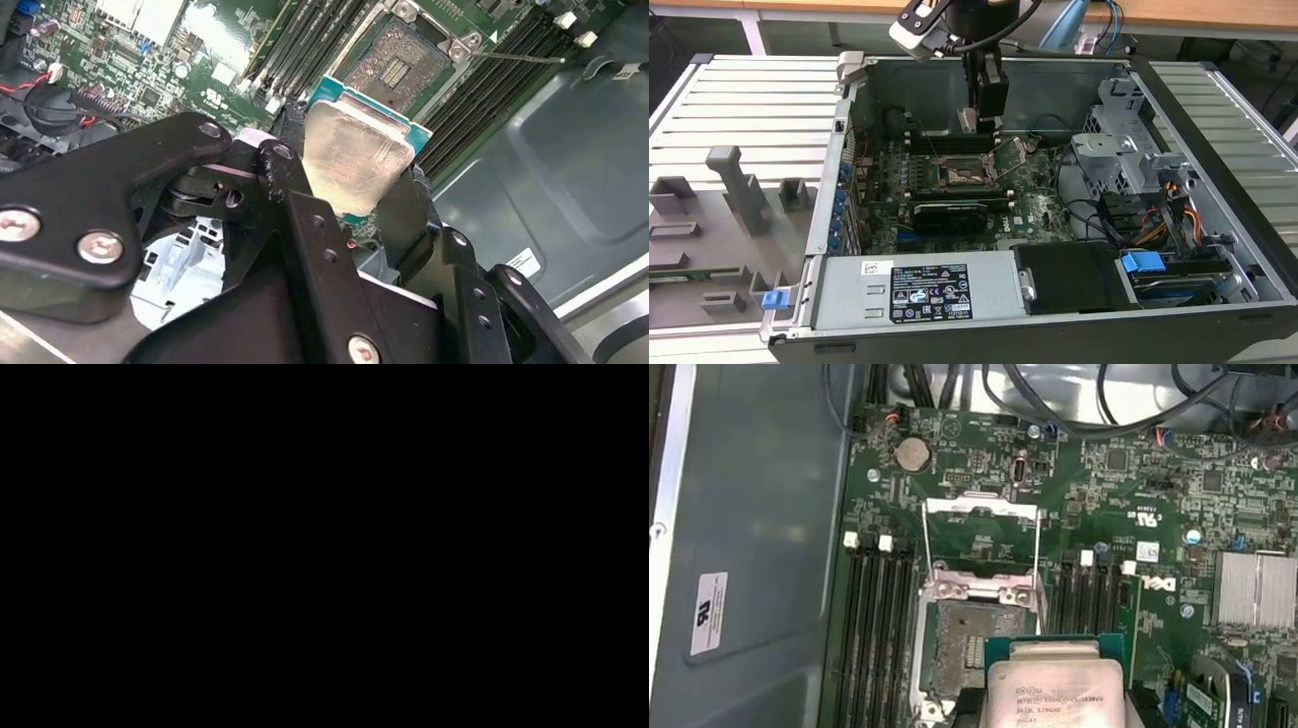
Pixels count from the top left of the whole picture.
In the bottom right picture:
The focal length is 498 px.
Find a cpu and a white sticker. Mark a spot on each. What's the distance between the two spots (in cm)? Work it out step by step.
Cpu: at (1051, 708), depth: about 15.5 cm
White sticker: at (708, 612), depth: about 18.6 cm
Difference across the image: about 13.1 cm
Depth difference = 18.6 - 15.5 = 3.1 cm
Distance = sqrt(difference across the image^2 + depth difference^2) = sqrt(13.1^2 + 3.1^2) = 13.5 cm
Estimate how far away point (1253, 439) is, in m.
0.29
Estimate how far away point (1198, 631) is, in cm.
29.1
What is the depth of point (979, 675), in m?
0.29
